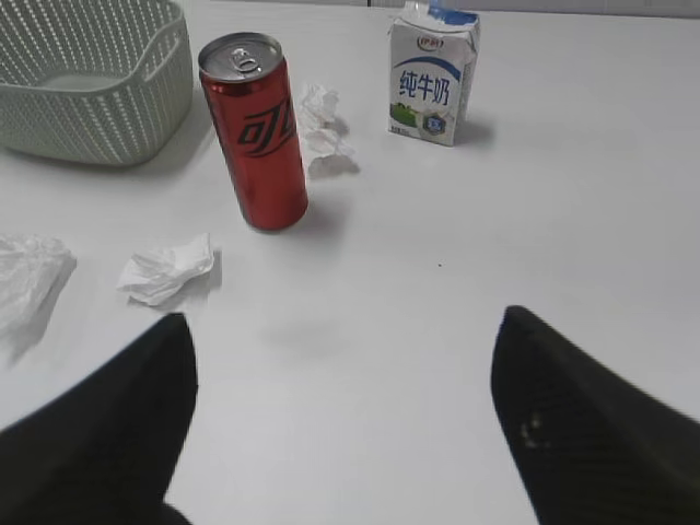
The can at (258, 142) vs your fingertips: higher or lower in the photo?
higher

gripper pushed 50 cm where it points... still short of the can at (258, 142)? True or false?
false

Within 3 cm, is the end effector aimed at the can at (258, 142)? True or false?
false

